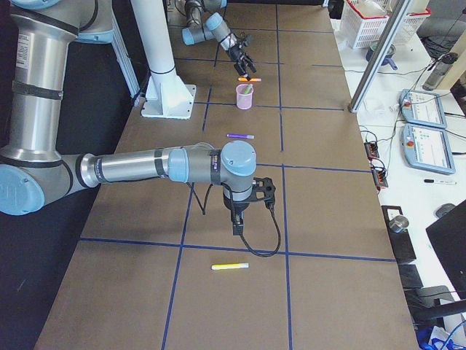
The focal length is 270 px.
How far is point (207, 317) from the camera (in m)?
0.89
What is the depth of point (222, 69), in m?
1.66
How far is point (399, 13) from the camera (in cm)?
102.3
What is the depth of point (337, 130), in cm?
136.7
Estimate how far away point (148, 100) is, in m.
1.47
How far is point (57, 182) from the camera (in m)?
0.63
